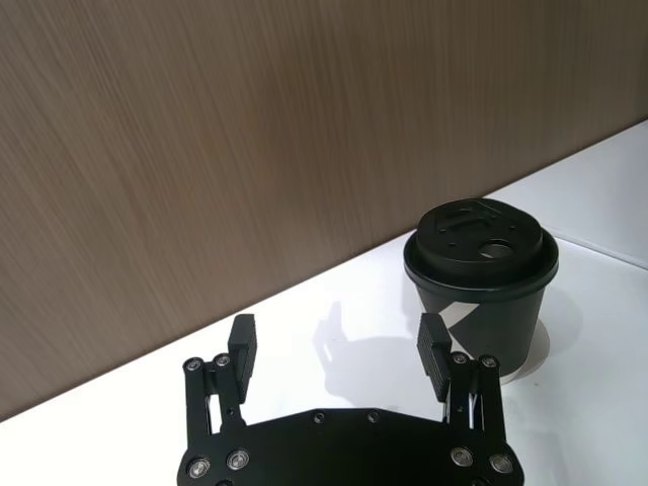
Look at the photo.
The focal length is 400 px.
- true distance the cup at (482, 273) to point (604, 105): 51 cm
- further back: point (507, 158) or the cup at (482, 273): point (507, 158)
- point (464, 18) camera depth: 39 cm
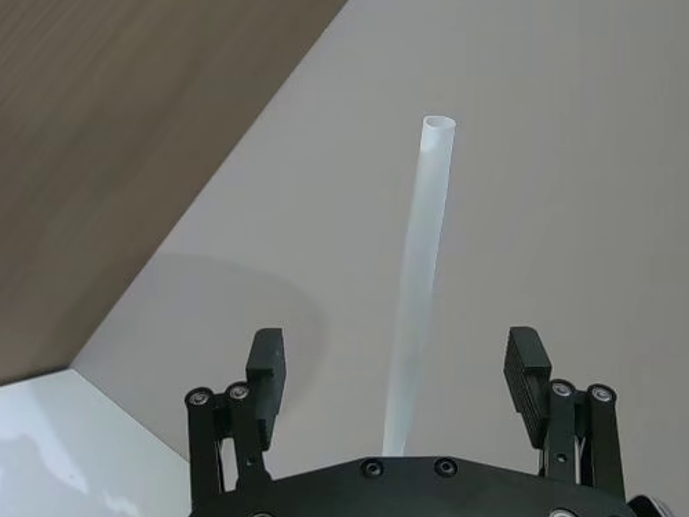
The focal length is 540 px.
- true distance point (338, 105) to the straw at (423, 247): 58 cm
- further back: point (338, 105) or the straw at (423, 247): point (338, 105)
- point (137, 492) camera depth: 61 cm
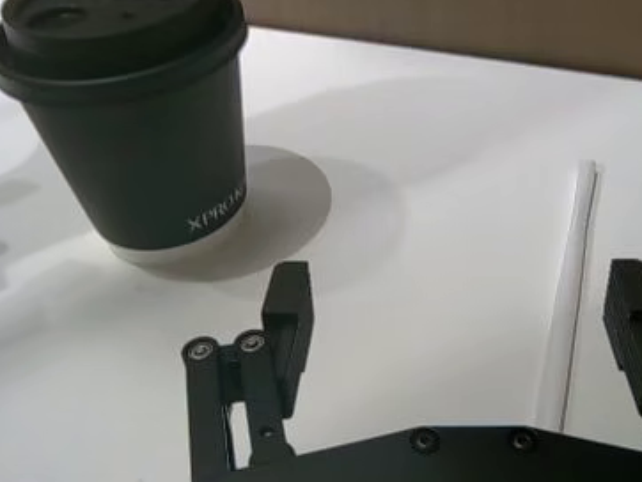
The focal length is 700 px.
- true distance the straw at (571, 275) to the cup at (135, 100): 18 cm
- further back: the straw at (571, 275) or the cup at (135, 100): the straw
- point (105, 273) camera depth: 31 cm
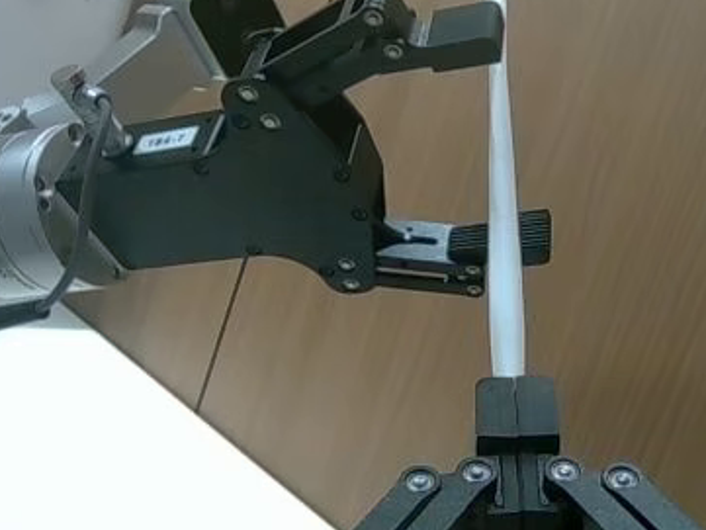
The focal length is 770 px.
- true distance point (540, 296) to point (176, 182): 35 cm
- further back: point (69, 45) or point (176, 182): point (69, 45)
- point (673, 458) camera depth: 45 cm
